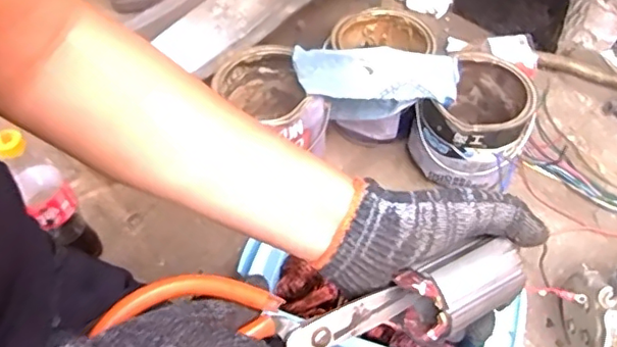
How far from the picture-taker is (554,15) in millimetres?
1005

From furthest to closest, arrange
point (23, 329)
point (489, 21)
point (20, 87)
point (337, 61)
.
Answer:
point (489, 21) → point (337, 61) → point (20, 87) → point (23, 329)

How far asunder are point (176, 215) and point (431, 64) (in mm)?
427

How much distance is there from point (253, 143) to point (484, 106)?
2.168ft

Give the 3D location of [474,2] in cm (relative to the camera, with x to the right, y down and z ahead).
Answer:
(32.0, -32.9, 111.6)

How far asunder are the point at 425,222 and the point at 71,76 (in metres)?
0.21

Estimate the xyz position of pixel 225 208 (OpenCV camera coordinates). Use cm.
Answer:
(-4.8, 2.1, 35.1)

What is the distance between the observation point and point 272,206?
0.34 metres

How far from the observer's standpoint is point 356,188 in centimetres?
34.1

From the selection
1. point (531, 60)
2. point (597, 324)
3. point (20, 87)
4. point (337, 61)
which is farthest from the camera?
point (531, 60)

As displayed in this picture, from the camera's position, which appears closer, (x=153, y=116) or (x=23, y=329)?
(x=23, y=329)

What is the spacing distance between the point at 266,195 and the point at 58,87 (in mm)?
130

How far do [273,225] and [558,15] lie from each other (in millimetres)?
854

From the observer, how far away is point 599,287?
65.5 cm

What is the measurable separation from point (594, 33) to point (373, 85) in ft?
1.92

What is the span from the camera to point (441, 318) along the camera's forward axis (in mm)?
334

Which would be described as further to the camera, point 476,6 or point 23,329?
point 476,6

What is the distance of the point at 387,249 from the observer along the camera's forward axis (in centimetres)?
33.6

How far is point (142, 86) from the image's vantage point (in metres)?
0.35

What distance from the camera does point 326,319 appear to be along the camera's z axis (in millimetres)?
325

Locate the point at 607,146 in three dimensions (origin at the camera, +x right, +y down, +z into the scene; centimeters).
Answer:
(48.8, -4.4, 93.2)

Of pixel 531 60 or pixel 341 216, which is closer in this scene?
pixel 341 216

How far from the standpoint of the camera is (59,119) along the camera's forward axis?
0.34m
